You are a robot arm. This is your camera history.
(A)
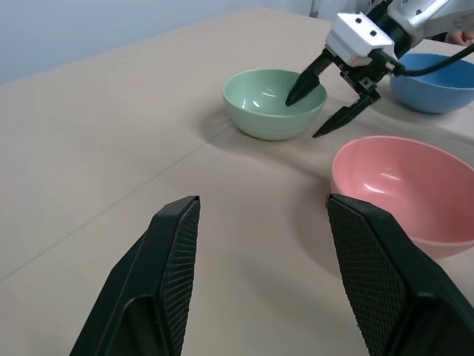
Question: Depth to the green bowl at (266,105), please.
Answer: 42.3 cm

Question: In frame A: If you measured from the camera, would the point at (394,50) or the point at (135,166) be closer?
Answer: The point at (394,50)

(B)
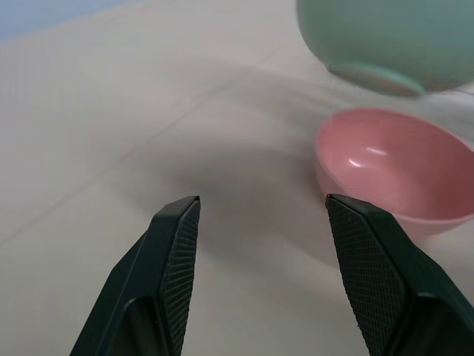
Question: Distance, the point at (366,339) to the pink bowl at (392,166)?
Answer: 24.3 cm

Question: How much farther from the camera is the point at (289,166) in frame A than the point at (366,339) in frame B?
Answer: 26.8 cm

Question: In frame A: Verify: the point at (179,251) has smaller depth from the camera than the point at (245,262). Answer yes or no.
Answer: Yes

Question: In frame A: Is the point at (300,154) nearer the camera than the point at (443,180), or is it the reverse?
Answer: The point at (443,180)

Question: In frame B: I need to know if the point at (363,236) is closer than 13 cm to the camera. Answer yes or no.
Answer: Yes

